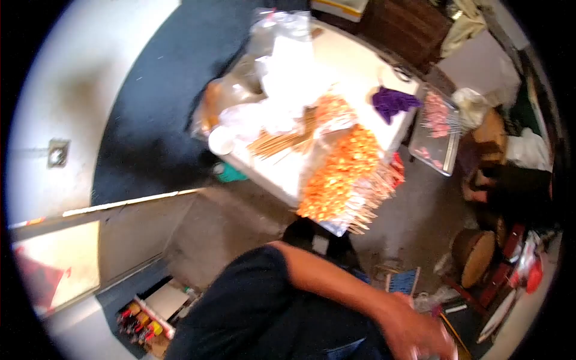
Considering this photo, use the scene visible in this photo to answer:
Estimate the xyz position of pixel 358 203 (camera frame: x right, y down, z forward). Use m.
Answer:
(0.280, 0.075, 0.677)

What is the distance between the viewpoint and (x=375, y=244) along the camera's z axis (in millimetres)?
1130

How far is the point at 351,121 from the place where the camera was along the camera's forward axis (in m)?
0.646

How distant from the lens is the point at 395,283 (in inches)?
34.66

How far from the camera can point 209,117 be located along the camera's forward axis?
2.283 feet

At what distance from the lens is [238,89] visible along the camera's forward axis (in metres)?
0.669

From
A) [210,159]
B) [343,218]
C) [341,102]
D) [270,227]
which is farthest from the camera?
[270,227]

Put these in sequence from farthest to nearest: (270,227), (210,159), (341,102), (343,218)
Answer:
(270,227) > (210,159) > (343,218) > (341,102)

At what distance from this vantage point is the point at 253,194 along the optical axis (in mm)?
1253

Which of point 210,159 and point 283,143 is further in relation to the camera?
point 210,159

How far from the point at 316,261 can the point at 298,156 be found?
48.6 centimetres

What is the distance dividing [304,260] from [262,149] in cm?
54.9

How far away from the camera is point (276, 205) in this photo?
127.5 centimetres

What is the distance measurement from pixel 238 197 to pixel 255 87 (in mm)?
811

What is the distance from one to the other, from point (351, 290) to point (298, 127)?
612 millimetres

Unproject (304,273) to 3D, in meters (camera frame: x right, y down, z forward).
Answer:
(0.026, 0.127, 0.243)

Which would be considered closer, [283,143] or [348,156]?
[348,156]

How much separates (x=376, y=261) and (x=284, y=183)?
948mm

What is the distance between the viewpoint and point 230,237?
1.355 m

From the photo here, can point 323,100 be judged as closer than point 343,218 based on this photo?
Yes

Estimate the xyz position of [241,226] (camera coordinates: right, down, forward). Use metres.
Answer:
(-0.337, 0.311, 1.328)

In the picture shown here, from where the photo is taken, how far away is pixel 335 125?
640mm

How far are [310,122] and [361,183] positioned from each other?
30.7cm
